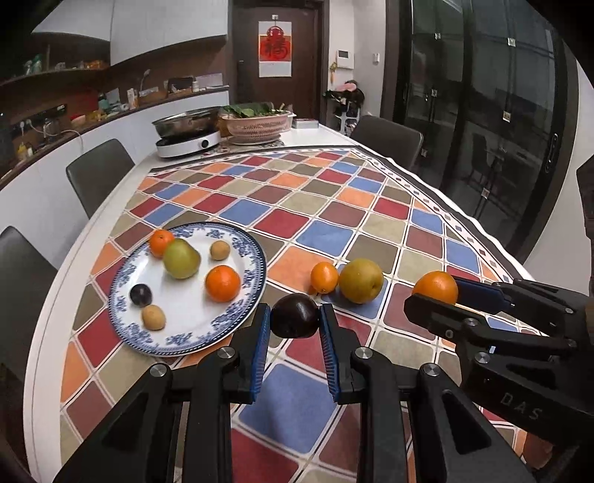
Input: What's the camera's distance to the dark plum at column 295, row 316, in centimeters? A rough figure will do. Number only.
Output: 11
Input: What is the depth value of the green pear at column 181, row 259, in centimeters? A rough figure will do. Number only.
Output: 25
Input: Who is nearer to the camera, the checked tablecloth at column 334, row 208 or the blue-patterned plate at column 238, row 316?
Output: blue-patterned plate
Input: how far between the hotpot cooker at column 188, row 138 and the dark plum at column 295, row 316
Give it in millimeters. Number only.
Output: 770
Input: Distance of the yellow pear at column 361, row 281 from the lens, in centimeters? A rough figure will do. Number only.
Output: 22
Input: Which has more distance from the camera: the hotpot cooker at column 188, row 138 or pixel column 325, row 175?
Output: hotpot cooker at column 188, row 138
